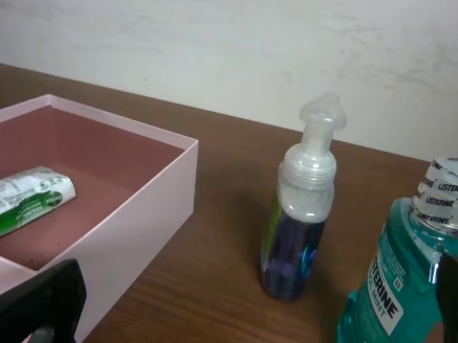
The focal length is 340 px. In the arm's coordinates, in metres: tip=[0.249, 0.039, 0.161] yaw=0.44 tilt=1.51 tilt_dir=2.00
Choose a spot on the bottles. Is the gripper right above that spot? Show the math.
Bottles: at (305, 212)
Where the gripper would land: below the image
Error right in the image ≈ 0.054 m
Error up in the image ≈ 0.134 m
Image right, in the arm's axes = (cos(yaw), sin(yaw)) = (cos(0.44), sin(0.44)) = (0.905, 0.426)
Image up, in the arm's axes = (-sin(yaw), cos(yaw)) = (-0.426, 0.905)
Move = error right × image right + error up × image up = 0.054 × (0.905, 0.426) + 0.134 × (-0.426, 0.905) = (-0.008, 0.144) m
Target = tip + move = (0.249, 0.039) + (-0.008, 0.144) = (0.241, 0.183) m
Length of the move = √((-0.008)² + 0.144²) = 0.144 m
Lined up (within 0.02 m)? 0.144 ≥ 0.02, so no
